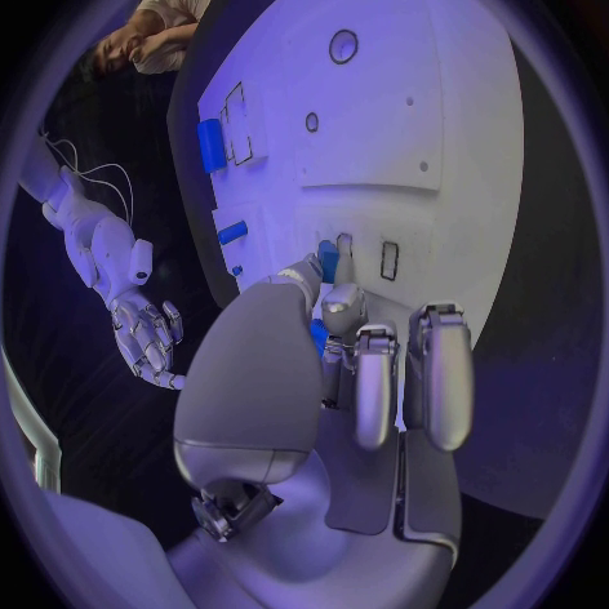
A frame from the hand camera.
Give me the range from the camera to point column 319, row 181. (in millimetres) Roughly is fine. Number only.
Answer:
127
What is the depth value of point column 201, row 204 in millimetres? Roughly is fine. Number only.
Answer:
308
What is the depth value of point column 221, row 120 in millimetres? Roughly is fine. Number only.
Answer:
166
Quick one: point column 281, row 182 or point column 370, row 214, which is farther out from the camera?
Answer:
point column 281, row 182
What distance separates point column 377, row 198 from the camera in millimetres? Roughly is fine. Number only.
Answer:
110
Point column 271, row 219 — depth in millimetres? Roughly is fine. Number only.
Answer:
191
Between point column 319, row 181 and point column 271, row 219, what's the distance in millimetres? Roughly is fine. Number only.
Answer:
80
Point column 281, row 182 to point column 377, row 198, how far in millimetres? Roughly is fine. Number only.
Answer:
96
